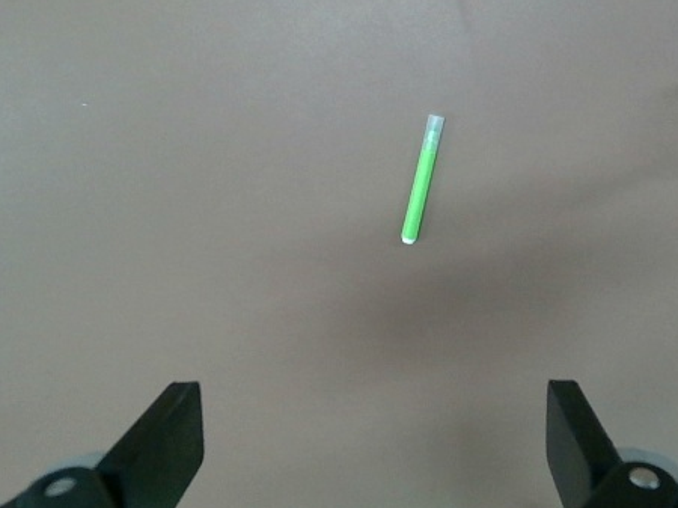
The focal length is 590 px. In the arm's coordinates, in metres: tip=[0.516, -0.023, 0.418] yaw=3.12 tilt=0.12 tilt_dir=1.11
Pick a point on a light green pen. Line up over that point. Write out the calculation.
Light green pen: pixel (433, 128)
Spot straight below the gripper: (424, 152)
Offset right in the picture ≈ 0.009 m
Offset up in the picture ≈ 0.023 m
Picture right, in the arm's axes = (cos(yaw), sin(yaw)) = (cos(3.12), sin(3.12)) = (-1.000, 0.022)
Picture up, in the arm's axes = (-sin(yaw), cos(yaw)) = (-0.022, -1.000)
Move = offset right × picture right + offset up × picture up = 0.009 × (-1.000, 0.022) + 0.023 × (-0.022, -1.000) = (-0.010, -0.023) m
New position = tip + move = (0.516, -0.023) + (-0.010, -0.023) = (0.506, -0.046) m
Distance to move = √((-0.010)² + (-0.023)²) = 0.025 m
Lined up to begin with (within 0.02 m)? 0.025 ≥ 0.02, so no
